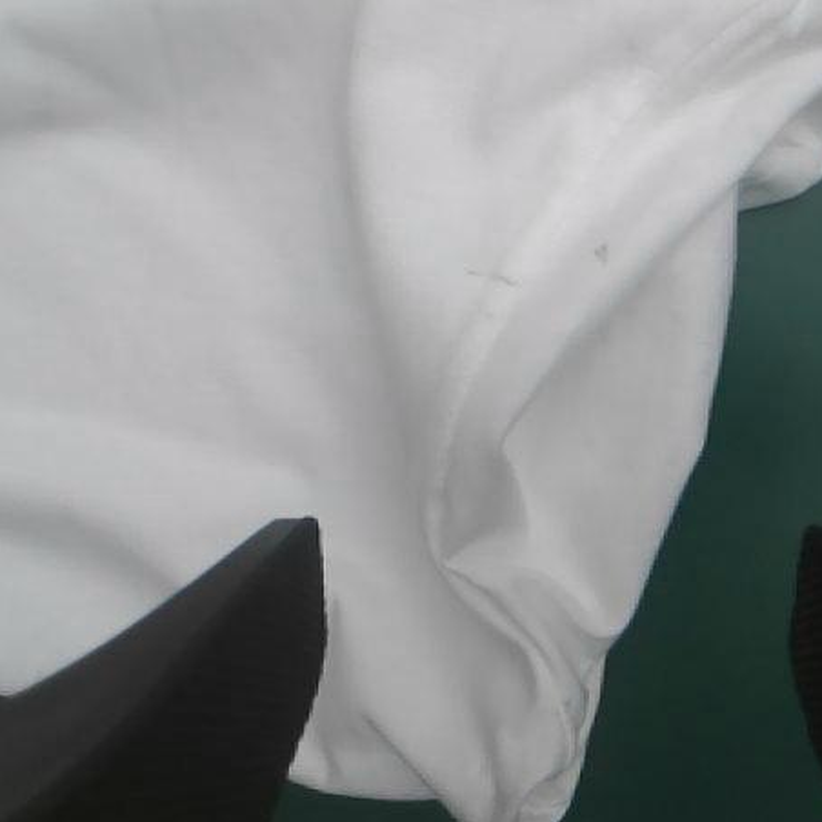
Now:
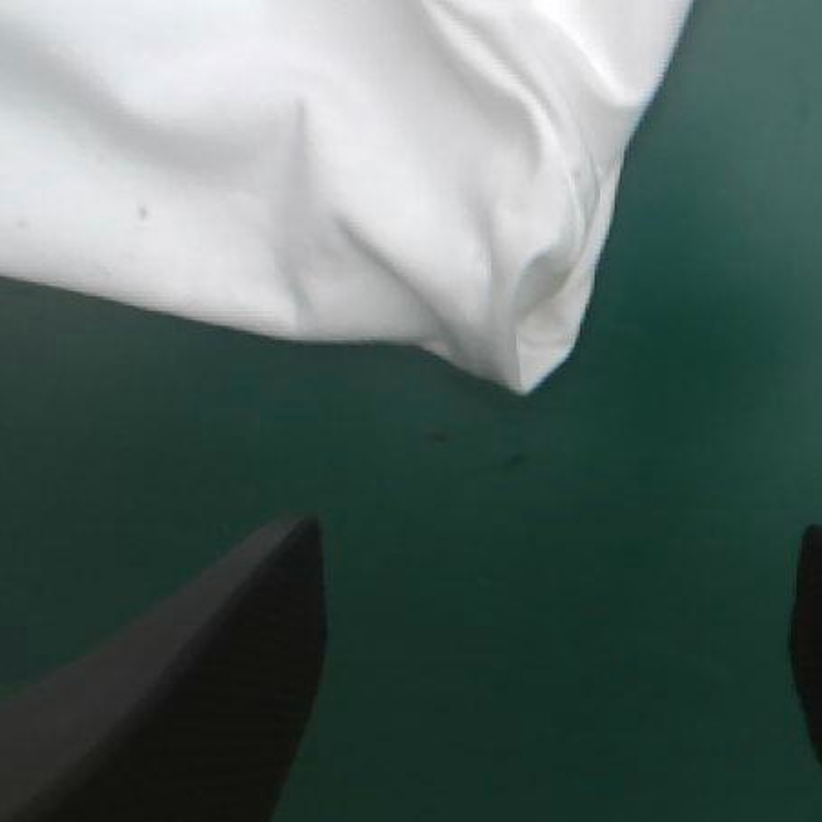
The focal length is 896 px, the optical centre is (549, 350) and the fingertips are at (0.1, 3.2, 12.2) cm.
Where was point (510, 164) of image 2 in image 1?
[511, 691]
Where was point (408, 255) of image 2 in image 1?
[424, 761]
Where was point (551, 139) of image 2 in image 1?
[546, 677]
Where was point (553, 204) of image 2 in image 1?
[547, 737]
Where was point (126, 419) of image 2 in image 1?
out of view
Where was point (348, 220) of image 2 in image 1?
[374, 720]
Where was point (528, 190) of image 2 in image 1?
[526, 721]
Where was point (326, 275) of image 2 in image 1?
[353, 750]
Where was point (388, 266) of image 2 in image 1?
[407, 761]
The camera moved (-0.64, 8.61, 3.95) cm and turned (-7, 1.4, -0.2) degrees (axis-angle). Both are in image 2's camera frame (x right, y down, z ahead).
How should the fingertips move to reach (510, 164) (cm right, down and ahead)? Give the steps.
Match in image 1: (511, 691)
Lens distortion: small
With the camera's turn undone = (511, 691) rotated by (7, -1.4, 0.2) degrees = (490, 571)
Disparity in y = 571 - 164 = 407 px
Pixels from centre = 571 - 350 = 221 px
Depth = (focal length * move down - pixels from centre * move ahead) / disparity = (896 * 8.61 - 221 * 3.95) / 407 = (7714.56 - 872.95) / 407 = 6841.61 / 407 = 16.8 cm
Right of the camera = (x - centre x) * depth / focal length = (510 - 549) * 16.8 / 896 = -0.7 cm
Down from the camera = (y - centre y) * depth / focal length = (164 - 350) * 16.8 / 896 = -3.5 cm
From the fingertips = (right, down, depth) - fingertips = (-0.7, -3.5, 16.8) - (0.1, 3.2, 12.2) = (-0.8, -6.7, 4.6) cm
If I closed now, would that point be between the fingertips? no
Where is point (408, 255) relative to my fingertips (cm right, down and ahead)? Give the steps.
Match in image 1: (424, 761)
Lens distortion: small
With the camera's turn undone = (424, 761) rotated by (7, -1.4, 0.2) degrees = (407, 636)
Disparity in y = 636 - 255 = 381 px
Pixels from centre = 636 - 350 = 286 px
Depth = (focal length * move down - pixels from centre * move ahead) / disparity = (896 * 8.61 - 286 * 3.95) / 381 = (7714.56 - 1129.7) / 381 = 6584.86 / 381 = 17.3 cm
Right of the camera = (x - centre x) * depth / focal length = (408 - 549) * 17.3 / 896 = -2.7 cm
Down from the camera = (y - centre y) * depth / focal length = (255 - 350) * 17.3 / 896 = -1.8 cm
From the fingertips = (right, down, depth) - fingertips = (-2.7, -1.8, 17.3) - (0.1, 3.2, 12.2) = (-2.8, -5.0, 5.1) cm
If I closed now, would that point be between the fingertips? no
